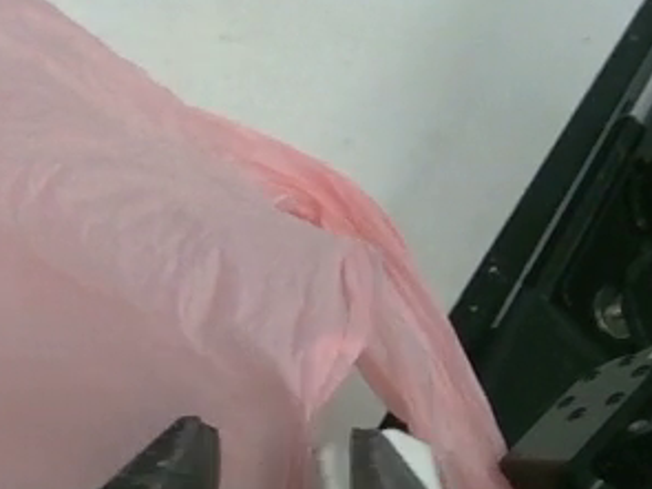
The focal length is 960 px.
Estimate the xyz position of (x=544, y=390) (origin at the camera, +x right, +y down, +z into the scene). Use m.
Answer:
(0.114, 0.077, 0.498)

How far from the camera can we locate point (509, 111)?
21.32 inches

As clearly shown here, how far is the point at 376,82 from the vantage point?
0.499 meters

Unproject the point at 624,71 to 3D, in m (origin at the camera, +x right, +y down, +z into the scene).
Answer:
(0.182, -0.104, 0.600)

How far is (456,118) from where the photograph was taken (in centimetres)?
52.0

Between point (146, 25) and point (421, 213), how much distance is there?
0.529 feet

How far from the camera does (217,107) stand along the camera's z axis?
447 millimetres

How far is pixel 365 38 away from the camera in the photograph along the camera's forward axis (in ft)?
1.652

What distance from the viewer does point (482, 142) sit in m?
0.525

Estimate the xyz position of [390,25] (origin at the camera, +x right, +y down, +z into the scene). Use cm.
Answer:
(3.3, -11.3, 51.4)

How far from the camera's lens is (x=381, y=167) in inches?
19.09

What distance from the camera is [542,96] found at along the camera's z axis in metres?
0.559

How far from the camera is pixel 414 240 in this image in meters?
0.484

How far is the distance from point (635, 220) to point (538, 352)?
108 mm
